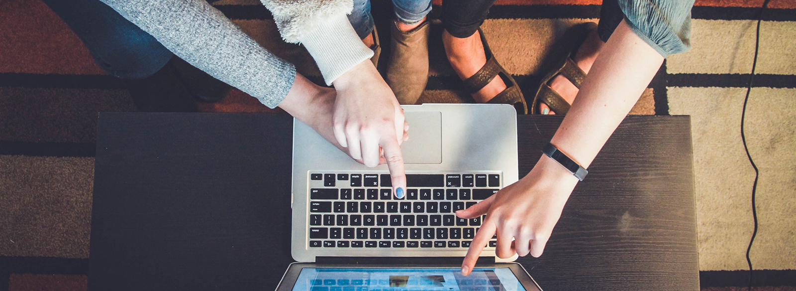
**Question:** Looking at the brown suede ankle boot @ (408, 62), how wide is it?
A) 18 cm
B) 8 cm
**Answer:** B) 8 cm

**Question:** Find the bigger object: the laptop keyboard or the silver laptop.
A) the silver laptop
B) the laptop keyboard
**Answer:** A) the silver laptop

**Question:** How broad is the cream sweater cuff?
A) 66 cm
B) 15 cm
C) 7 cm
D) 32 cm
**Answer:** C) 7 cm

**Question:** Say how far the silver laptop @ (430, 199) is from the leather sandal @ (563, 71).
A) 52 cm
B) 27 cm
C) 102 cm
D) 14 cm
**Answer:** A) 52 cm

